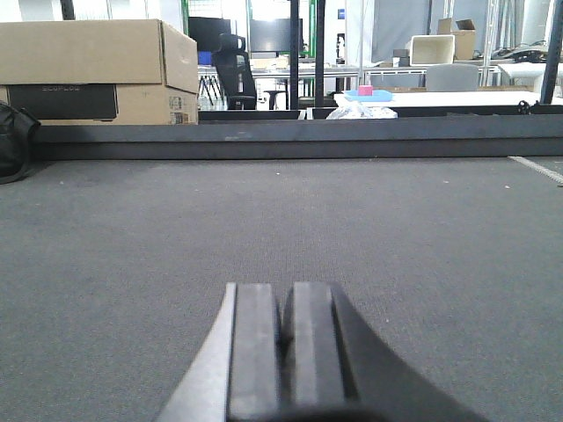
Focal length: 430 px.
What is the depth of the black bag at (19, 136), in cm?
81.5
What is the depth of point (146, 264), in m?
0.492
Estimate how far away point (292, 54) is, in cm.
178.9
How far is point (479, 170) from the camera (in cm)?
79.8
